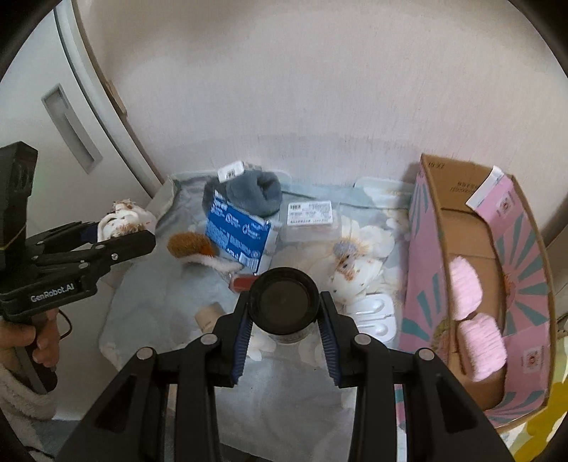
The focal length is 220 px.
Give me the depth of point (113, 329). about 0.267 m
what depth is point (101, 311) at about 0.285 m
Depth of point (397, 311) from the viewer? about 0.213 m
